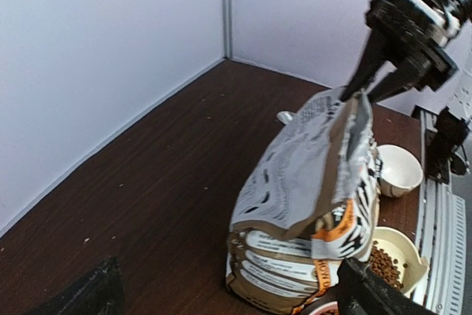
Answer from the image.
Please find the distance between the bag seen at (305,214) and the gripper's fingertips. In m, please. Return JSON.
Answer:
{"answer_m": 0.098}
